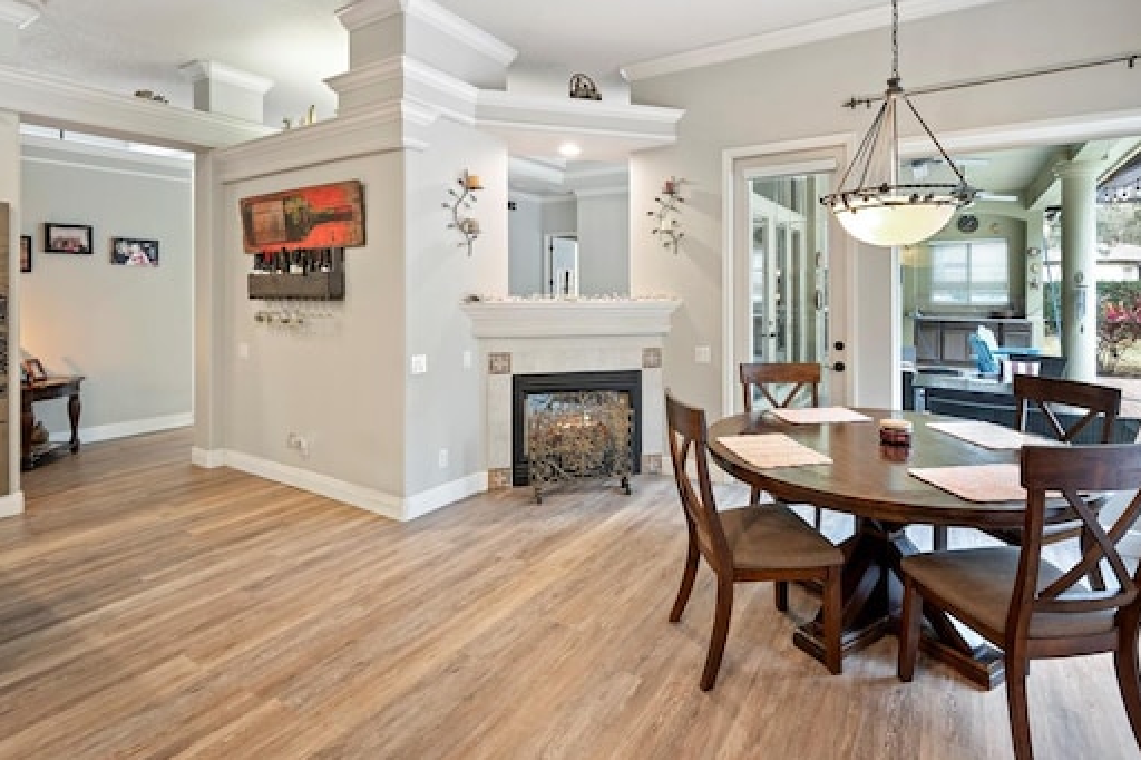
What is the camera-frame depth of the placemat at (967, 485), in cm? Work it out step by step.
Edge pixels: (909, 474), (1019, 474)
Real size across the line of sight ≈ 36.3 cm
Size in pixels = 1019 − 909 = 110 px
Focal length ≈ 610 px
Depth = focal length × real size ÷ size in pixels = 610 × 36.3 ÷ 110 = 201.3 cm
